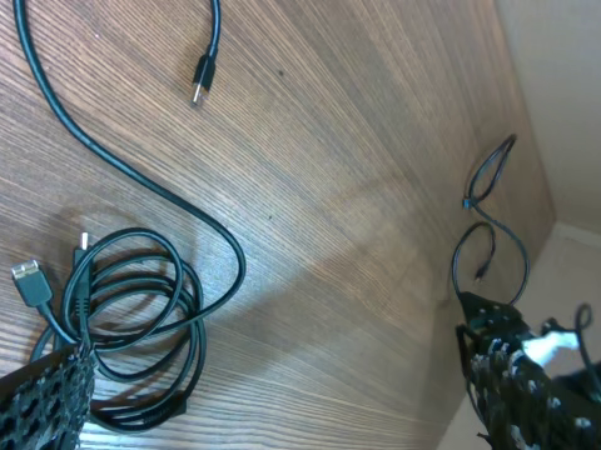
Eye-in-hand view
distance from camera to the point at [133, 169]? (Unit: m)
0.261 m
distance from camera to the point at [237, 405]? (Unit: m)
0.399 m
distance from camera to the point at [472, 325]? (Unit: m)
0.538 m
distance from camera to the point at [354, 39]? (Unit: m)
0.356 m
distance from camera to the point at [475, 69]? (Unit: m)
0.496 m
